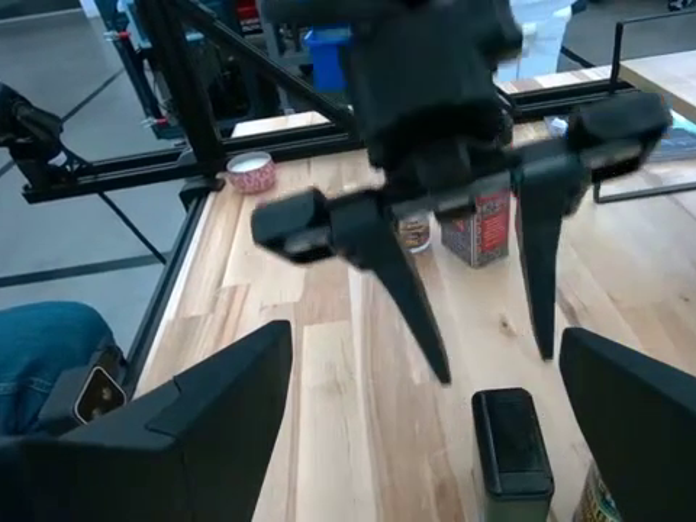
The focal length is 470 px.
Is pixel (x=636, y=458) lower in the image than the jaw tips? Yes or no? Yes.
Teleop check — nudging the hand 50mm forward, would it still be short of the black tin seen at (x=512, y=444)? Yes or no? yes
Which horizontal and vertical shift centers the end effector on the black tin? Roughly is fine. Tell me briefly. 51mm to the right and 105mm down in the tool frame.
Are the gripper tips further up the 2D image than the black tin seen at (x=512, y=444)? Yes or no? Yes.
